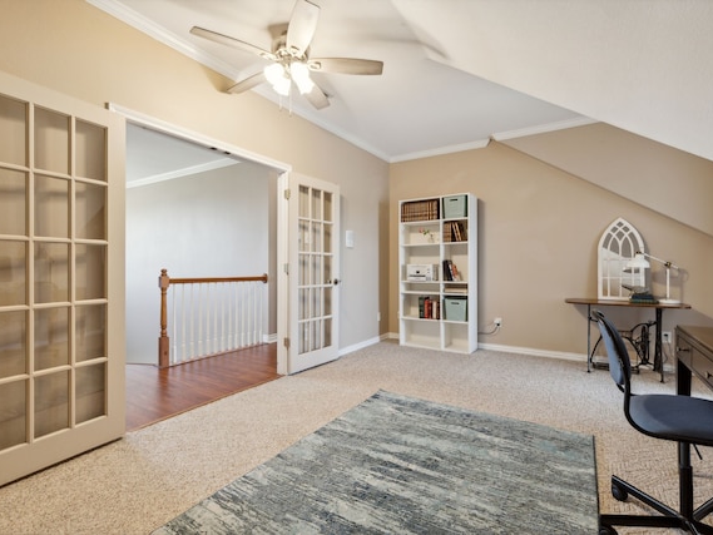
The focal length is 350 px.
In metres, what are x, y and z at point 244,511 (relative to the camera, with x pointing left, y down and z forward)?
(0.48, 1.05, 1.50)

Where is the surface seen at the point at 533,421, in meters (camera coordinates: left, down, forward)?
(-1.19, 1.04, 2.42)

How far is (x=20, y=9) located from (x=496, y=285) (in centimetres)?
466

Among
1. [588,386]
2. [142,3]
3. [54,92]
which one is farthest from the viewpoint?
[588,386]

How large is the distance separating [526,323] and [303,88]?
3.59m

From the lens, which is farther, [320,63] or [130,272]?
[130,272]

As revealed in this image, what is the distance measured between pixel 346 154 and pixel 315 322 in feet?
6.84

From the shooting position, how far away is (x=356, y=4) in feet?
7.00

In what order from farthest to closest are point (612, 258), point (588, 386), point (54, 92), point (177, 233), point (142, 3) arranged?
point (177, 233), point (612, 258), point (588, 386), point (142, 3), point (54, 92)

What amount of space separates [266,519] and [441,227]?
3.58m

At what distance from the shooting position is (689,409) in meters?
1.50

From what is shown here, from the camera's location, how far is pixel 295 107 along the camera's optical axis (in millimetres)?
3517

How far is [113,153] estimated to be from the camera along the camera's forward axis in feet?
6.75

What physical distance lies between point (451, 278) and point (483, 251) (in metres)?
0.58

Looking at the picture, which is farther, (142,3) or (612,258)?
(612,258)

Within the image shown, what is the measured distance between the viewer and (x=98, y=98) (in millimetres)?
2063

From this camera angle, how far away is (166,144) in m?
4.59

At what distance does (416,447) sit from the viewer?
6.74ft

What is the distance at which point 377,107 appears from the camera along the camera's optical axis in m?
3.57

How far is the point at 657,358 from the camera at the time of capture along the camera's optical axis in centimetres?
348

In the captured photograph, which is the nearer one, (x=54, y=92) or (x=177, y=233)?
(x=54, y=92)

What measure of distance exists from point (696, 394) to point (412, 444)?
2.68m

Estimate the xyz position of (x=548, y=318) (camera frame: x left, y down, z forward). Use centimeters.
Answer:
(-222, 60, 417)
